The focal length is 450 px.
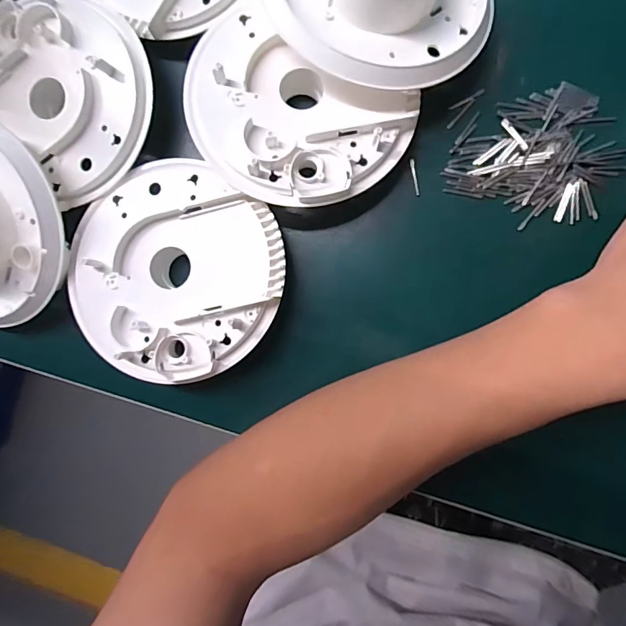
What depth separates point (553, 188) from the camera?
0.817ft

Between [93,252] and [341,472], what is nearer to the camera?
[341,472]

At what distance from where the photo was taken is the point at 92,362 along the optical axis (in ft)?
0.88

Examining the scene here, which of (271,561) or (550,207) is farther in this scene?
(550,207)

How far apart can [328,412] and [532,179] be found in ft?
0.56

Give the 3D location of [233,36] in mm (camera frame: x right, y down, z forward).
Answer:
(-44, -152, 234)

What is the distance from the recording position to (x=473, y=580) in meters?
0.39

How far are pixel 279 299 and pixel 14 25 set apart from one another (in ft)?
0.74

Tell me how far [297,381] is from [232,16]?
0.690 ft

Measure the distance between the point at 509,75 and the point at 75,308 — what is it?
0.28 metres

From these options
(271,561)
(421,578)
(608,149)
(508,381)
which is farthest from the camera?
(421,578)

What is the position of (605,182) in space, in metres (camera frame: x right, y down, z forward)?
(0.161, -0.073, 0.248)

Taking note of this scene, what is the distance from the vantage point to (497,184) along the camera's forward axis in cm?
25.2

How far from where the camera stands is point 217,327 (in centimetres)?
24.5

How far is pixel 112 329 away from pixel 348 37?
19.7 cm

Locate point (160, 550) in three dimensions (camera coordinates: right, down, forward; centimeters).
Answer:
(-7.5, 11.6, 22.9)

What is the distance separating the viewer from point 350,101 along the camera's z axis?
9.30 inches

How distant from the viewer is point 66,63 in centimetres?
25.1

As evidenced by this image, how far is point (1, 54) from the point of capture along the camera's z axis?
0.822ft

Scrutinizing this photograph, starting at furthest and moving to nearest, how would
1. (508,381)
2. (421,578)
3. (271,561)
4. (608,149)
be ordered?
1. (421,578)
2. (608,149)
3. (271,561)
4. (508,381)

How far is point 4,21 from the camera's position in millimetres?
247

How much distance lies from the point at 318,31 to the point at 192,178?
10.2cm

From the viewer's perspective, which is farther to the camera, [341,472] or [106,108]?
[106,108]
